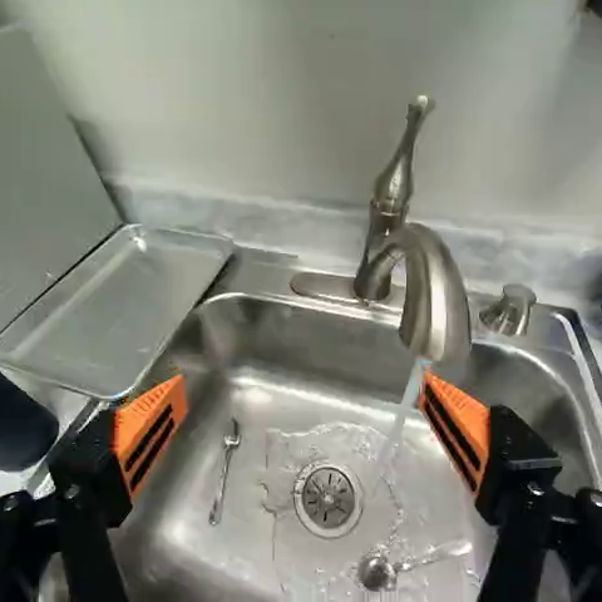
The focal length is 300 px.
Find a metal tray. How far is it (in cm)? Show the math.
Location: (90, 337)
Endpoints: (46, 381), (193, 233)
Size in pixels = √((193 − 46)² + (381 − 233)²) = 209 px
Real size ≈ 32.1 cm
Distance from the camera = focal length × real size ÷ size in pixels = 300 × 32.1 ÷ 209 = 46.1 cm
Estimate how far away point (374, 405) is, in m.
0.55
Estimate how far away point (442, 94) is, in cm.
35.5
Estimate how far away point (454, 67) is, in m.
0.33
